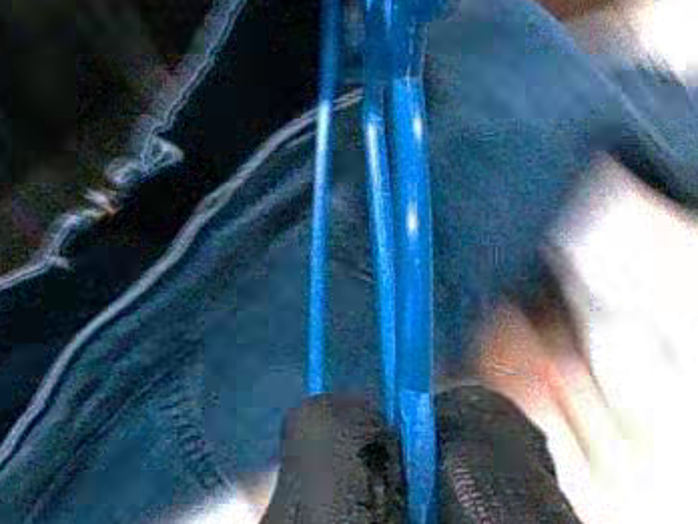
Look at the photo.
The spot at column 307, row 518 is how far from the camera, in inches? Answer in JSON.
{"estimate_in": 2.6}
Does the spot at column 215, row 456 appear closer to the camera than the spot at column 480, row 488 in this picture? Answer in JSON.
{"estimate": false}
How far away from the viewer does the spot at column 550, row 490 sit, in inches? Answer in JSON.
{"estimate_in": 2.9}
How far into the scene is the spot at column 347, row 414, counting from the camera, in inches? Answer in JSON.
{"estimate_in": 3.2}
